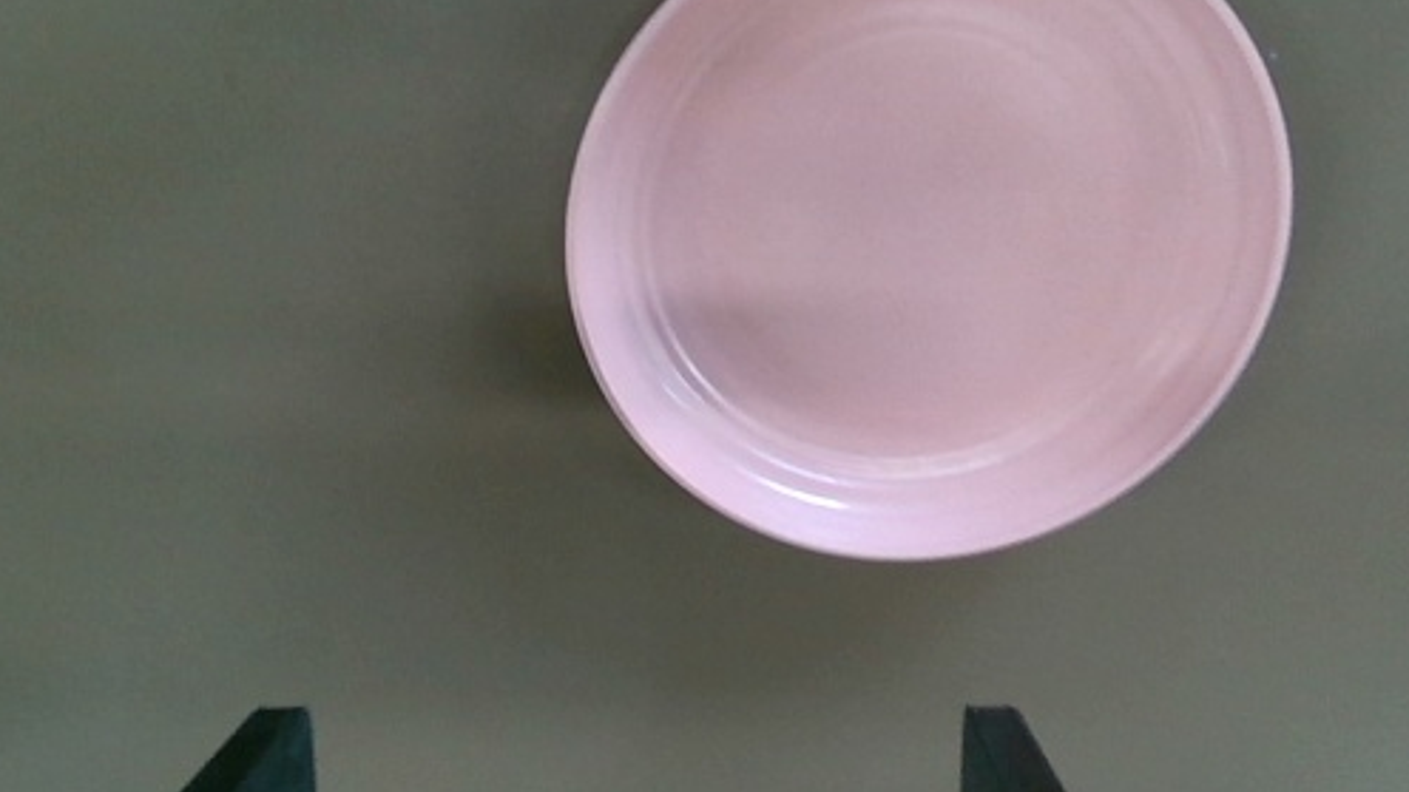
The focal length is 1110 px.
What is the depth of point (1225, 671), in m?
0.39
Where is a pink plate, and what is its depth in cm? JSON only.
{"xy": [933, 188], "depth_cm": 31.7}
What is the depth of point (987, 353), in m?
0.34
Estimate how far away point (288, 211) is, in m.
0.32
